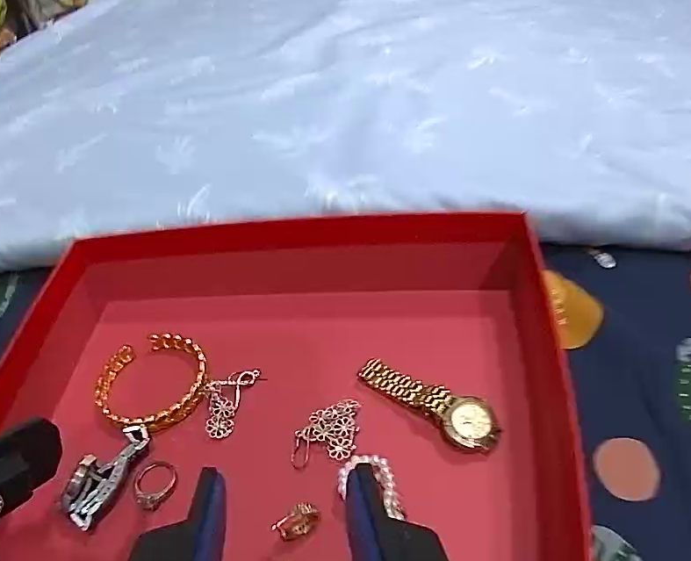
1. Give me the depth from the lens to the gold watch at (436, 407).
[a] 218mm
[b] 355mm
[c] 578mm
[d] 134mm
a
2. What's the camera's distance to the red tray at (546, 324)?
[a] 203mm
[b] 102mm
a
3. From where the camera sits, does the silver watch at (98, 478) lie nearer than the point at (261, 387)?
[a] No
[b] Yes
b
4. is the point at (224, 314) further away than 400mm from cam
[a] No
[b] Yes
a
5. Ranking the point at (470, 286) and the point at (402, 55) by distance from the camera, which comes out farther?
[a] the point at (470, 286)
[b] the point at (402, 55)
b
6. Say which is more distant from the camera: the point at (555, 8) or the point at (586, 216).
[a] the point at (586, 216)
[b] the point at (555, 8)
b
